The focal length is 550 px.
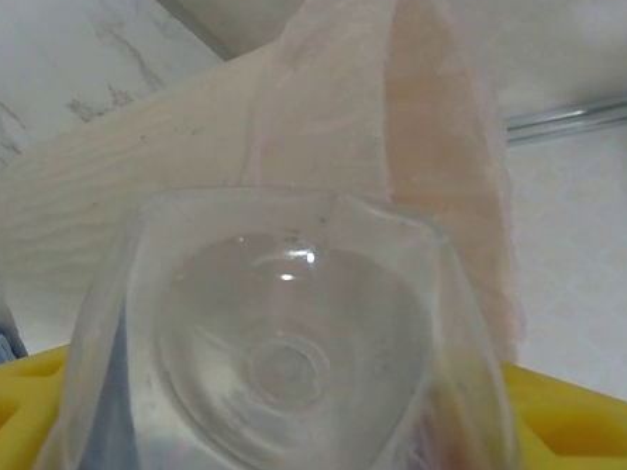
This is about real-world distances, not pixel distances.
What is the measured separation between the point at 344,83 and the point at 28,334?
0.238 m

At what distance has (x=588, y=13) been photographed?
63.7 cm

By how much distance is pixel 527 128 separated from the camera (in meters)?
0.870

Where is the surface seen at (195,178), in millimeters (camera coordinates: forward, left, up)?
(241, 53, 25)

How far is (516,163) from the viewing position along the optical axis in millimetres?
882

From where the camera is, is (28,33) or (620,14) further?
(620,14)

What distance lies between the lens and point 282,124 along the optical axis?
0.217 meters

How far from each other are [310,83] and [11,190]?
22.7 cm

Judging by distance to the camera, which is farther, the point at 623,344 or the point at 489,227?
the point at 623,344

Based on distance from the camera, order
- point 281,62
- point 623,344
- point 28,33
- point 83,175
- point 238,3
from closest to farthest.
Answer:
point 281,62
point 83,175
point 28,33
point 238,3
point 623,344

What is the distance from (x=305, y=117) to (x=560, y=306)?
0.694 meters

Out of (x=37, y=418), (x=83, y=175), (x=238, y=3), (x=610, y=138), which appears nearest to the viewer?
(x=37, y=418)

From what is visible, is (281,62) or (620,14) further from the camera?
(620,14)

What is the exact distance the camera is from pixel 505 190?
16.57 inches

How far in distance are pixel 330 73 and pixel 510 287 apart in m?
0.262

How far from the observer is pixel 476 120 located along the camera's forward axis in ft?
1.310

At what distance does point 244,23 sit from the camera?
65.1 centimetres

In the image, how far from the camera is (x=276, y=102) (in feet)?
0.731

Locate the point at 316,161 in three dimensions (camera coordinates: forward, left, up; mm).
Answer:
(206, -1, 28)

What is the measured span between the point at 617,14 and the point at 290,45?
56.0 cm

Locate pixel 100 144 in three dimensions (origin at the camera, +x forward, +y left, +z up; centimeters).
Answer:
(30.1, 12.1, 5.1)

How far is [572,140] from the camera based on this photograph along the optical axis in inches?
33.59

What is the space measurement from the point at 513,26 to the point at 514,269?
371 millimetres
